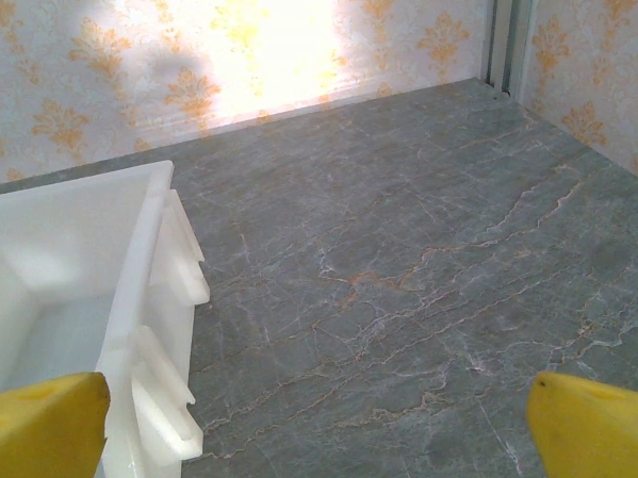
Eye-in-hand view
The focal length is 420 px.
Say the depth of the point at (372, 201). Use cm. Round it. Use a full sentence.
Relative to the camera, the point at (372, 201) sits at a depth of 30 cm.
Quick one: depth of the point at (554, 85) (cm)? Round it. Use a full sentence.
From where the picture was taken, the point at (554, 85) is about 41 cm away.
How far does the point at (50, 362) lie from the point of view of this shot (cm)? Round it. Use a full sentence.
In camera coordinates, the point at (50, 362) has a depth of 23 cm.
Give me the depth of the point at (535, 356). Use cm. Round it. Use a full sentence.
The point at (535, 356) appears at a camera distance of 19 cm.
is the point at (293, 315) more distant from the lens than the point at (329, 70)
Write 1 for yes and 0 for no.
0
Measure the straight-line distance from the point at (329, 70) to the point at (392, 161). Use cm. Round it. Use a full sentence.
The distance of the point at (329, 70) from the point at (392, 161) is about 17 cm.
